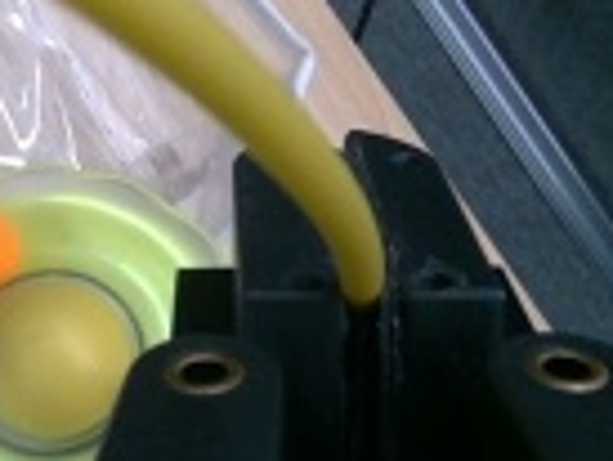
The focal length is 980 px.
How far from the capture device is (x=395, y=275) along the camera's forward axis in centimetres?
8.4

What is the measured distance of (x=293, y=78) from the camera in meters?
0.57

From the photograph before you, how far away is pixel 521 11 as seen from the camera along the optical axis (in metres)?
1.52

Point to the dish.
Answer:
[38,355]

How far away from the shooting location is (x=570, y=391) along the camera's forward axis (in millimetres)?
72

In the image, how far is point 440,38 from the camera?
1.46 m

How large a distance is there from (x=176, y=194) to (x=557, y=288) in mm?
1055

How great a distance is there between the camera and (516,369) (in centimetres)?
7.5

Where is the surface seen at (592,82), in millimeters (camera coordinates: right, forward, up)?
(456, 1567, 238)

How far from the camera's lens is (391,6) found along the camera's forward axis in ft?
4.68

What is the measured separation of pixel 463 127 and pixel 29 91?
3.378ft

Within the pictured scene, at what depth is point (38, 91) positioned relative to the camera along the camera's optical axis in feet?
1.63

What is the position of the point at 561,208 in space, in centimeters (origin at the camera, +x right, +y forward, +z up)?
(38.3, 149.8, 3.7)
